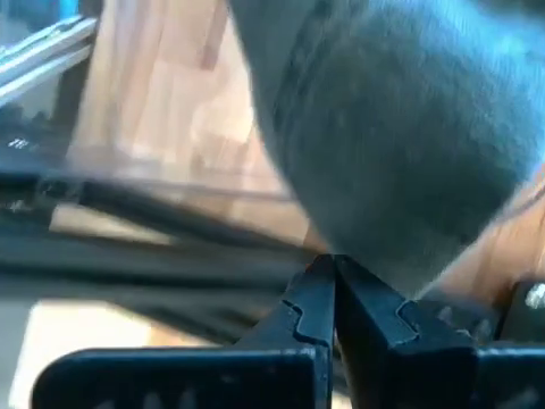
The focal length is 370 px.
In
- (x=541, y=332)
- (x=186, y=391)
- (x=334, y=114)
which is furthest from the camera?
(x=541, y=332)

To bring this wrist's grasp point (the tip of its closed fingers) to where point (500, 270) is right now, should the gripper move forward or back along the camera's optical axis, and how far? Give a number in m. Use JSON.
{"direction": "forward", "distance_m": 0.090}

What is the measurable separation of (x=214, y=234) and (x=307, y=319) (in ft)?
0.619

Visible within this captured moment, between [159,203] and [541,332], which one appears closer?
[541,332]

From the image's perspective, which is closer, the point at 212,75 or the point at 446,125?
the point at 446,125

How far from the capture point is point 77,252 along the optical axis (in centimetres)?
13.9

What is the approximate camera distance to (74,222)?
0.275 meters

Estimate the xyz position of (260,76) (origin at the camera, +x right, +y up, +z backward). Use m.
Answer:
(-0.003, 0.039, -0.112)

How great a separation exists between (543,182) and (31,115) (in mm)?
311

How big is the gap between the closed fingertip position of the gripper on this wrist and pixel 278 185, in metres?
0.132

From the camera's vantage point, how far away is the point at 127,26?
26.3 cm

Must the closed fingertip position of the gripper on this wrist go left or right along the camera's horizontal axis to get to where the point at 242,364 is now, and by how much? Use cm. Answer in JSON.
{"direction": "left", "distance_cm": 2.3}

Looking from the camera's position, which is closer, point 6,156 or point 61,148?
point 6,156

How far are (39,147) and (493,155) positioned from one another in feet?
0.888

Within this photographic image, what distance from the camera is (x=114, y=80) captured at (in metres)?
0.267

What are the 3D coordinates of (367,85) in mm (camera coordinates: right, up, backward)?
(22, 27, -82)

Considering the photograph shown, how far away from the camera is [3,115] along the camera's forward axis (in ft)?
0.751

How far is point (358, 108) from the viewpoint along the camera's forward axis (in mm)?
85

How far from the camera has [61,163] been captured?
261 mm

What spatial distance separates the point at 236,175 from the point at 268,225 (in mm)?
39

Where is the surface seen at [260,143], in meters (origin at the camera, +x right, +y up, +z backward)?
(-0.007, 0.039, -0.237)

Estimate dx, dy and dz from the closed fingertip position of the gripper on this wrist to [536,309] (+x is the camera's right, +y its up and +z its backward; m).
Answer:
(0.115, -0.035, -0.068)

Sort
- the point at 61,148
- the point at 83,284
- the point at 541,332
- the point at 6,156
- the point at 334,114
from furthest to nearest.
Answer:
the point at 61,148 → the point at 6,156 → the point at 541,332 → the point at 83,284 → the point at 334,114

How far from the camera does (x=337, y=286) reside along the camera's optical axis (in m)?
0.085

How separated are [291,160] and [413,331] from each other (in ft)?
0.198

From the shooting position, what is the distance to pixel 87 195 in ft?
0.902
